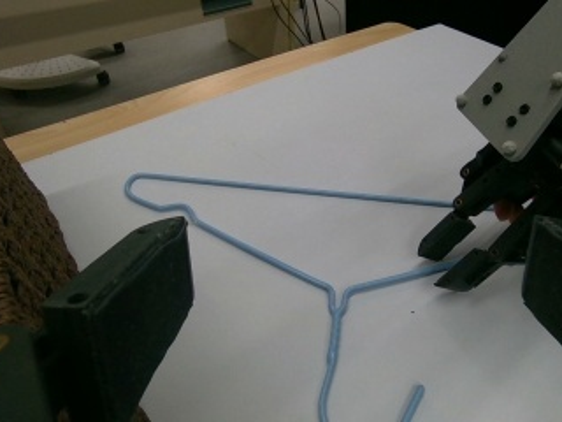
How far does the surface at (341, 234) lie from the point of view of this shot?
30.2 centimeters

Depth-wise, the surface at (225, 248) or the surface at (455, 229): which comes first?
the surface at (455, 229)

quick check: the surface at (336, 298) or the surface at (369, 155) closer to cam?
the surface at (336, 298)

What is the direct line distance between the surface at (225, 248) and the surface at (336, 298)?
9.4 centimeters

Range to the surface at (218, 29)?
212.2 centimeters

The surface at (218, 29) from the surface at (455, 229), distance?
217.2 centimeters

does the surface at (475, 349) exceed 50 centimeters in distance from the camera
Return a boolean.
false

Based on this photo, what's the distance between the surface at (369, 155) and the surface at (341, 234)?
10.9 centimeters

